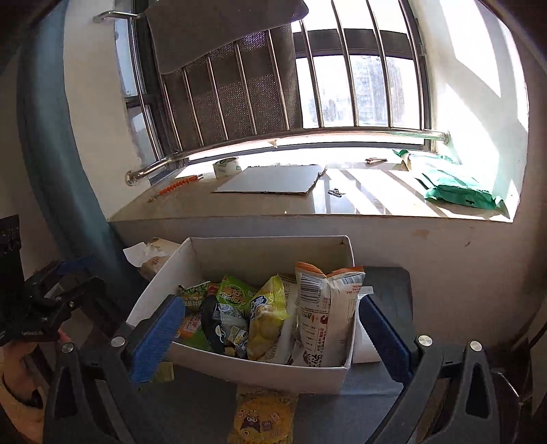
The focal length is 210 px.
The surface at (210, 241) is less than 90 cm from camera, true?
yes
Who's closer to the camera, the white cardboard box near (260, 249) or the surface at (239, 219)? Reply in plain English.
The white cardboard box near (260, 249).
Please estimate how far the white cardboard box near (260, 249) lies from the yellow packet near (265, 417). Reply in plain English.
I get 26.0 cm.
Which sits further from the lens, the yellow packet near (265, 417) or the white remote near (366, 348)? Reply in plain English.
The white remote is farther.
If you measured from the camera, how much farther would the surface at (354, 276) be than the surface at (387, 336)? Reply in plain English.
My estimate is 13.4 cm.
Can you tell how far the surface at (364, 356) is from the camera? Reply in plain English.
Approximately 23.8 cm.
